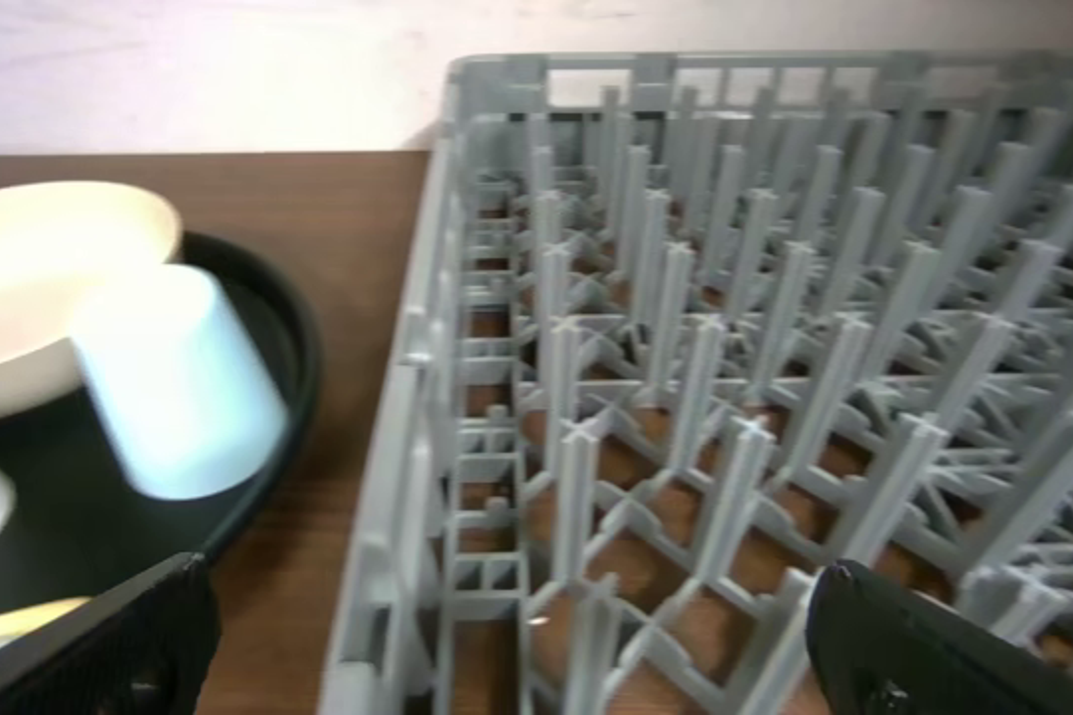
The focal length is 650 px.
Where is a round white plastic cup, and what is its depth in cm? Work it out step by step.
Pixel: (181, 386)
Edge pixels: (123, 278), (228, 488)
Size in the image = sqrt((228 - 123)^2 + (488 - 278)^2) = 235 px
Physical size: about 10.0 cm
Depth = focal length * physical size / size in the image = 650 * 10.0 / 235 = 27.7 cm
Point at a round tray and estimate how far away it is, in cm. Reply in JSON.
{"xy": [88, 533], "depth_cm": 27.5}
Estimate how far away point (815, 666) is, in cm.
9.5
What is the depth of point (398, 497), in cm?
16.5
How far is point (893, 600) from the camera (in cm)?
7.7
